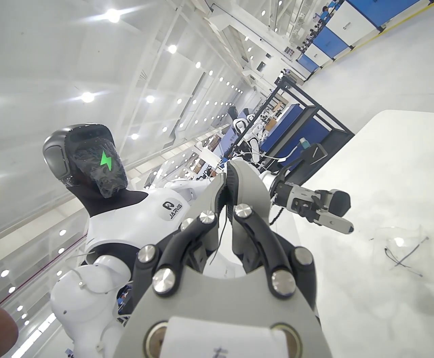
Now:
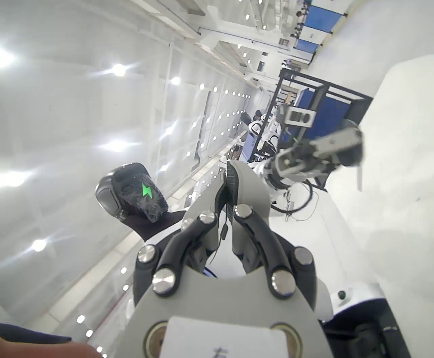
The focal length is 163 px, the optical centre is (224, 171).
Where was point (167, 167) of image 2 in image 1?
[137, 137]
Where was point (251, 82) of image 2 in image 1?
[248, 78]
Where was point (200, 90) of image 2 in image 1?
[195, 68]
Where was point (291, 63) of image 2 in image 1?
[289, 74]
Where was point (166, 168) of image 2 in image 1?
[137, 137]
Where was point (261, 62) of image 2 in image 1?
[262, 62]
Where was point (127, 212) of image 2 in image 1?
[76, 179]
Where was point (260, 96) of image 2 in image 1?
[252, 95]
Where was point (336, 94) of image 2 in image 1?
[322, 118]
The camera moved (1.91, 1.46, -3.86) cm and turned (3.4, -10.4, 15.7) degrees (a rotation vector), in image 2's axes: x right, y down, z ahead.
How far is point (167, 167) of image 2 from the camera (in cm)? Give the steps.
Match in image 1: (137, 137)
Lens distortion: small
With the camera's turn undone = (137, 137) rotated by (-3.4, 10.4, -15.7) degrees = (168, 168)
Parallax in x = 168 − 167 = 1 px, too small to triangulate
Estimated depth ≈ 672.0 cm
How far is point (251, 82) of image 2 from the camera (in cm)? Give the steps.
Match in image 1: (248, 78)
Lens distortion: small
With the camera's turn undone = (248, 78) rotated by (-3.4, 10.4, -15.7) degrees = (252, 81)
Parallax in x = 252 − 251 = 1 px, too small to triangulate
Estimated depth ≈ 784.0 cm
